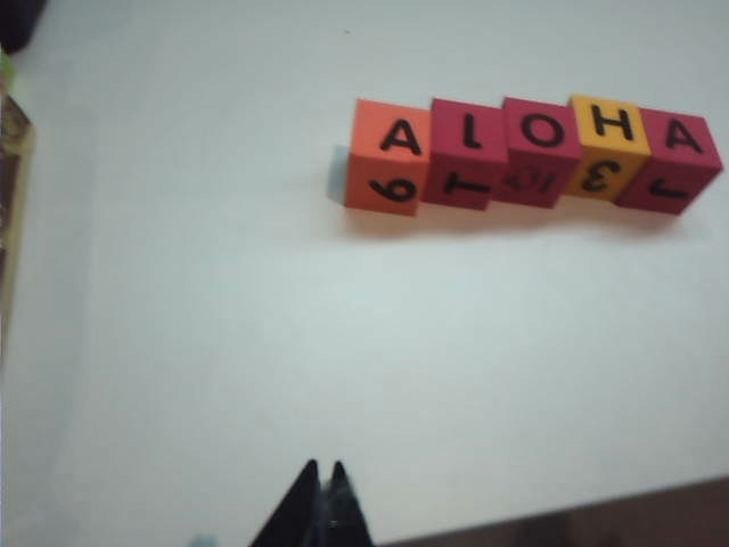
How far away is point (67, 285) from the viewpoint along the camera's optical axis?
1.000ft

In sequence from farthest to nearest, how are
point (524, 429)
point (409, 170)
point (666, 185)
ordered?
point (666, 185)
point (409, 170)
point (524, 429)

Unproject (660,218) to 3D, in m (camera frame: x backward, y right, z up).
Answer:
(-0.386, 0.212, 0.042)

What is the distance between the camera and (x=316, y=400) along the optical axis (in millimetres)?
285

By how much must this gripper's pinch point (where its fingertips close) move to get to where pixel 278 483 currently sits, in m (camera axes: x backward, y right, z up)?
(-0.166, -0.039, -0.067)

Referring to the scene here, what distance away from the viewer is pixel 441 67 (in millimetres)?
450

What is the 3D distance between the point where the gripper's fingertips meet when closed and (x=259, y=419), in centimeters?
19.3

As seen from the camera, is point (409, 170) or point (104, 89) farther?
point (104, 89)

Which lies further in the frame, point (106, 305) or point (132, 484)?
point (106, 305)

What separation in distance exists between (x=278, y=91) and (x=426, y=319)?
0.733 feet

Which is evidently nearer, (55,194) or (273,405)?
(273,405)

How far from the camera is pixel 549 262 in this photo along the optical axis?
35.3 centimetres

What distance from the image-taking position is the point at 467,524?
261 millimetres

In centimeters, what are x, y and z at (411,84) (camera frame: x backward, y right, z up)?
(-43.4, 3.1, 15.9)

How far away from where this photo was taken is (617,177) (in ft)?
1.205

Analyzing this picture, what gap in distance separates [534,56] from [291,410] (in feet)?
1.264

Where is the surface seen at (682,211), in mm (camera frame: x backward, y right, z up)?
(-386, 229, 47)

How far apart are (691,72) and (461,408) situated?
0.415 meters

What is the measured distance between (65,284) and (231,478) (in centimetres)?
15.2

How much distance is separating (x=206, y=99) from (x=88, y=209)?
0.124m

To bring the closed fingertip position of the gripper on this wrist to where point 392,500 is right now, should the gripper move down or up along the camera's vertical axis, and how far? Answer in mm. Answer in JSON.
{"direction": "down", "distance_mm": 76}

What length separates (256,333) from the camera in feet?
0.992

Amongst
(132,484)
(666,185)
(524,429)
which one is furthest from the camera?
(666,185)

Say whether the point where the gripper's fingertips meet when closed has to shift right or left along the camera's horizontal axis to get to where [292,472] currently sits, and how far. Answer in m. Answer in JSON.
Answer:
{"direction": "left", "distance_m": 0.033}

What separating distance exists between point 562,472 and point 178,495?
19.8cm

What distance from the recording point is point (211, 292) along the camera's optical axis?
0.312 metres

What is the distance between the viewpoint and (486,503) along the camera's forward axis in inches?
10.52
